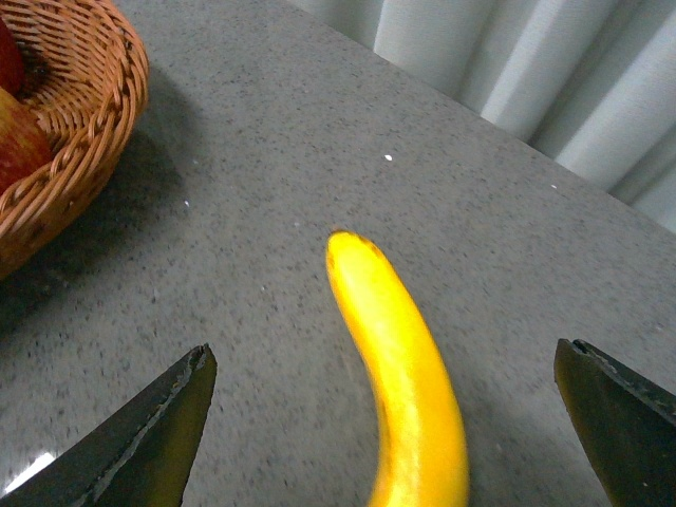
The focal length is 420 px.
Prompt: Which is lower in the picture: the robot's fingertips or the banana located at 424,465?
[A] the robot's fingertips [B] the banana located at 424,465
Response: B

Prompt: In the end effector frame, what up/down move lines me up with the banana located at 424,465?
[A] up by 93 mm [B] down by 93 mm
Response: B

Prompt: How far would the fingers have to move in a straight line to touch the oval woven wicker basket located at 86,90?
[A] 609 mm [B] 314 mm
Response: B

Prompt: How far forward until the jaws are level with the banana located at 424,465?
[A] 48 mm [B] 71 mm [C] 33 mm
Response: C

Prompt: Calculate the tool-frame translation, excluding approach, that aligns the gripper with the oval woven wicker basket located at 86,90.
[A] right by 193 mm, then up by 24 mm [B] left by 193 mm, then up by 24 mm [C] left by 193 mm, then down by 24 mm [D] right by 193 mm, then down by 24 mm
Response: B

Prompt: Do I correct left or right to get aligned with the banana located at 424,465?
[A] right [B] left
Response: A

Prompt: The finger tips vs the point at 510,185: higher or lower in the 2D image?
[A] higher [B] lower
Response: B

